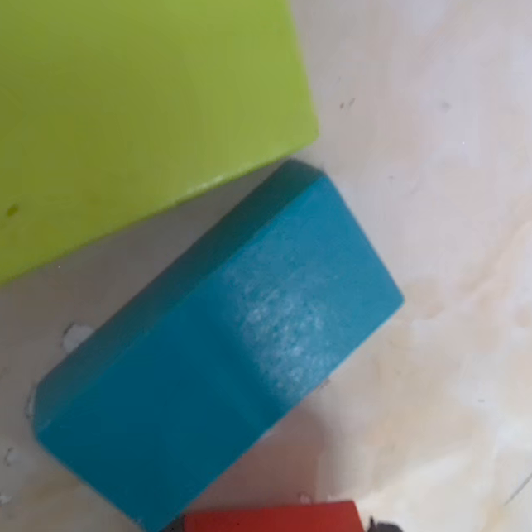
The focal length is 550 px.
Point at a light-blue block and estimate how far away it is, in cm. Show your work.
Position in the image: (246, 323)
Edges: (79, 476), (356, 222)
Apparent span = √((356 - 79)² + (476 - 222)²) = 376 px
Actual span ≈ 5.0 cm
Distance = focal length · actual span / apparent span = 550 · 5.0 / 376 = 7.3 cm
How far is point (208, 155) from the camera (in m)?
0.065
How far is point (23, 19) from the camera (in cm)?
5.5
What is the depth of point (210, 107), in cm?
6.4
